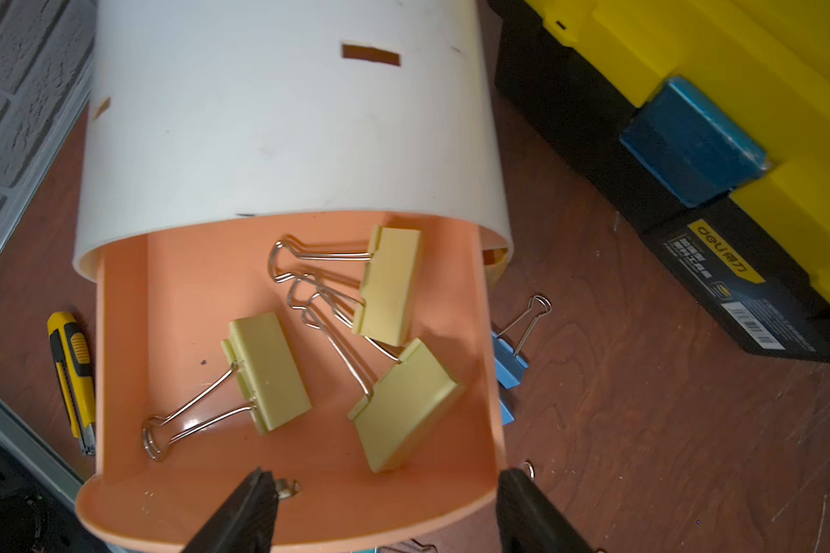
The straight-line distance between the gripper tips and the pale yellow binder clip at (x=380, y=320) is 8 cm.
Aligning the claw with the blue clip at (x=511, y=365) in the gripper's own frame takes 11 cm to the right and 11 cm down.
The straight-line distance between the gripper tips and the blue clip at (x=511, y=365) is 26 cm.
